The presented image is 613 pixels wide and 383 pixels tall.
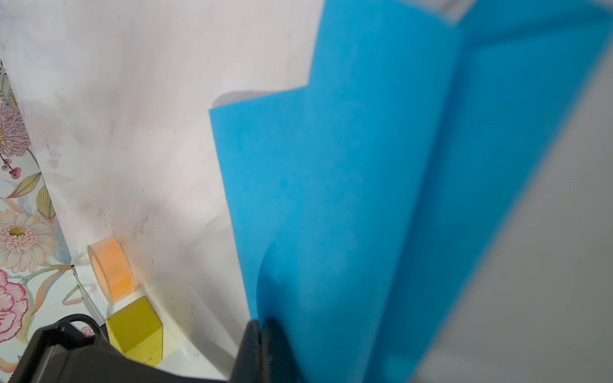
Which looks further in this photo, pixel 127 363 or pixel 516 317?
pixel 127 363

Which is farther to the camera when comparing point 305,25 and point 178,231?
point 178,231

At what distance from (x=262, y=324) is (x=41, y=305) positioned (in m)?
0.706

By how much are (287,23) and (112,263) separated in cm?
22.6

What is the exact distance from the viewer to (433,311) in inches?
2.52

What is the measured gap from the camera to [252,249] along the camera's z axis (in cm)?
9.3

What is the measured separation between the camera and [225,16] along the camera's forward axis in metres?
0.067

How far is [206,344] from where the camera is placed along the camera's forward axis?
0.501 feet

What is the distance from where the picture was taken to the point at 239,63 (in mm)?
70

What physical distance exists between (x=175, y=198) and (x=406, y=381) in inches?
4.00

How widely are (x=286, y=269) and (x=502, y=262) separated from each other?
0.163ft

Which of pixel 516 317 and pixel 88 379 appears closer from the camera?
pixel 516 317

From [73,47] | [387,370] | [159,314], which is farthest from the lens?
[159,314]

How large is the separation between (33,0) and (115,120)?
0.139m

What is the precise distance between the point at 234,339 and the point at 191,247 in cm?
4.4

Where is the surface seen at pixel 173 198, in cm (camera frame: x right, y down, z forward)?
(-6.1, 0.3, 12.1)

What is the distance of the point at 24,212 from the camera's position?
1.519 feet

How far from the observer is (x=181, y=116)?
3.73 inches

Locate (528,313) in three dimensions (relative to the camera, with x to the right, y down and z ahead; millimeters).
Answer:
(36, 18, 54)

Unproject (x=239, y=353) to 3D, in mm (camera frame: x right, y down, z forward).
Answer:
(-19, 42, 77)

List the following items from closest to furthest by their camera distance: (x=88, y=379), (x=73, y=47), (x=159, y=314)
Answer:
(x=88, y=379) → (x=73, y=47) → (x=159, y=314)

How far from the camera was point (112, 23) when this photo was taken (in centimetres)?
10.6

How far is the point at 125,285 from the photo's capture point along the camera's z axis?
0.688ft
